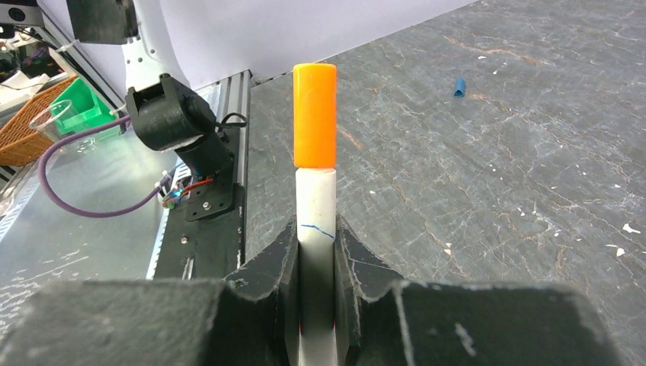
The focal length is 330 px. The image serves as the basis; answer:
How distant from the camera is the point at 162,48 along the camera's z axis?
40.4 centimetres

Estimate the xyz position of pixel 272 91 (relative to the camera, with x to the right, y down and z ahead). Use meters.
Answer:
(-0.093, -0.176, 0.625)

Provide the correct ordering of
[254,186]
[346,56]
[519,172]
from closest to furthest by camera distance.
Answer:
[519,172] → [254,186] → [346,56]

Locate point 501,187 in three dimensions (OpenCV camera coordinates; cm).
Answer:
(18.3, 0.3, 33.2)

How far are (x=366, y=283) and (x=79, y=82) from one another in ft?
3.195

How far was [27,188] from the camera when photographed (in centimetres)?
67.3

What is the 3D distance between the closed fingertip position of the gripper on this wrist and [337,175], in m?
0.271

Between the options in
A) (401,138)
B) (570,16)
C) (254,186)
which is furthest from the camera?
(570,16)

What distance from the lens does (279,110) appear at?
0.570 m

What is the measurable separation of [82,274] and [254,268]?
0.482 meters

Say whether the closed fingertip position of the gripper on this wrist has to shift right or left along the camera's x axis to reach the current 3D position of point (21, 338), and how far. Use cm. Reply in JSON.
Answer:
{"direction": "left", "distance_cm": 2.7}

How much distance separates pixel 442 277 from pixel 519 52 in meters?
0.369

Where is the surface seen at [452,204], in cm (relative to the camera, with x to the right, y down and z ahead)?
(13.4, 2.1, 33.7)

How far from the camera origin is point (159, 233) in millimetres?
448

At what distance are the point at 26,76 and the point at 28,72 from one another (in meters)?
0.018

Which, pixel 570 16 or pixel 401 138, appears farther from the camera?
pixel 570 16

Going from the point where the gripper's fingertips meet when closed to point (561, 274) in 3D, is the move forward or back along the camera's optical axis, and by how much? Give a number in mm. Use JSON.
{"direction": "forward", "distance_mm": 113}

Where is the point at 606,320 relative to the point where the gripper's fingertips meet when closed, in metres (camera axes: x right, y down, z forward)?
(0.206, 0.081, 0.084)

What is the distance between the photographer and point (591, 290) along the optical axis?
0.816 feet

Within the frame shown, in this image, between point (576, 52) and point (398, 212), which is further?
point (576, 52)

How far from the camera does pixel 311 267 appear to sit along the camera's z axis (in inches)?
4.35

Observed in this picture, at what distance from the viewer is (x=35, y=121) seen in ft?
2.100

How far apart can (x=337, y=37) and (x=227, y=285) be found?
0.731m

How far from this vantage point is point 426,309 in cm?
3.2

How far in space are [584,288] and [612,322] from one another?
2.6 centimetres

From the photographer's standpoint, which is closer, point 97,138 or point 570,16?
point 570,16

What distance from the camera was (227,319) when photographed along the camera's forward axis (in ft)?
0.129
